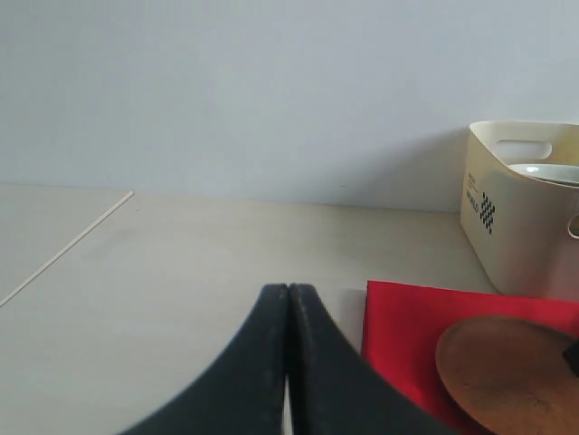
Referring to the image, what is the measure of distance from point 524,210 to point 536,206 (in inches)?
0.52

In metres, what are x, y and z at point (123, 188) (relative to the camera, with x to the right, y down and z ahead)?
(-0.279, -0.016, 0.758)

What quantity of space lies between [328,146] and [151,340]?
1.245ft

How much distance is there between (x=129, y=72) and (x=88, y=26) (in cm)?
8.0

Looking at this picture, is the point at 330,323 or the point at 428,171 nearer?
the point at 330,323

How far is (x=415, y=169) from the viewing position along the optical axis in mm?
671

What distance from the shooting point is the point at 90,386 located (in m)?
0.378

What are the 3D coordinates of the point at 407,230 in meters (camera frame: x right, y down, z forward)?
(0.172, 0.048, 0.639)

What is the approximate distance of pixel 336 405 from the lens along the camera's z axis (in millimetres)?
65

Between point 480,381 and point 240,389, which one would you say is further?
point 480,381

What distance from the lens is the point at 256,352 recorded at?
0.269ft

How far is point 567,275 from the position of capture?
46.7 cm

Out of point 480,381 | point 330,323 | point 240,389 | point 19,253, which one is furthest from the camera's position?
point 19,253

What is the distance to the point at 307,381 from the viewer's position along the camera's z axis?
7.3 cm

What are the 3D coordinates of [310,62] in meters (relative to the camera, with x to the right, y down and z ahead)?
(0.032, -0.188, 0.624)

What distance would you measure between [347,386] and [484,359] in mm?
371

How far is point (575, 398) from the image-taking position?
0.353m

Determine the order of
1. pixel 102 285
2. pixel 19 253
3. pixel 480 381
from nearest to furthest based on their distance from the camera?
pixel 480 381, pixel 102 285, pixel 19 253

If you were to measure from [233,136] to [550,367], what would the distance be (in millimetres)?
496

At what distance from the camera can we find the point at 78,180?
2.506ft

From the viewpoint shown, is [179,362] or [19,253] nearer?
[179,362]

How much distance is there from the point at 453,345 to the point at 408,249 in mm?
201

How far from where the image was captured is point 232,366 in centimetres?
7.7
